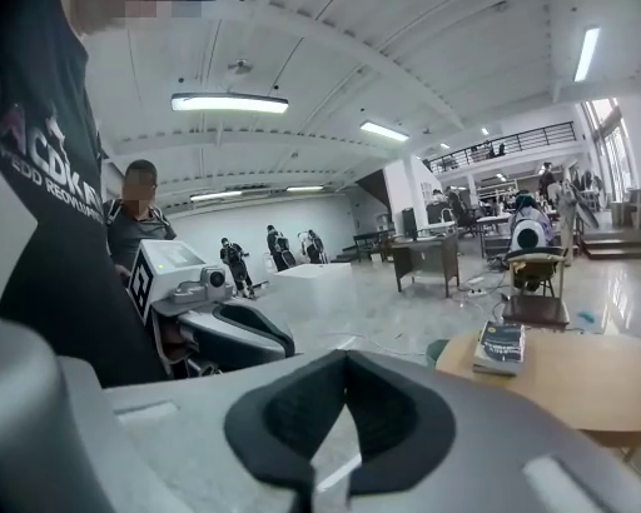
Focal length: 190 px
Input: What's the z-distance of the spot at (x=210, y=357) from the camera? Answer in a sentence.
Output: In this image, the depth of the spot at (x=210, y=357) is roughly 0.15 metres.
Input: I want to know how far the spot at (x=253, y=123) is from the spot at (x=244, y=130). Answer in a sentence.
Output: The spot at (x=253, y=123) and the spot at (x=244, y=130) are 0.23 metres apart.
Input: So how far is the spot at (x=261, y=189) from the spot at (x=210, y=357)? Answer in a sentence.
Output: A straight line from the spot at (x=261, y=189) to the spot at (x=210, y=357) would be 5.16 metres long.
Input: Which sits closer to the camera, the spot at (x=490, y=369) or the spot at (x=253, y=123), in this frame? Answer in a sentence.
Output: Measured from the camera, the closer of the spot at (x=490, y=369) and the spot at (x=253, y=123) is the spot at (x=490, y=369).
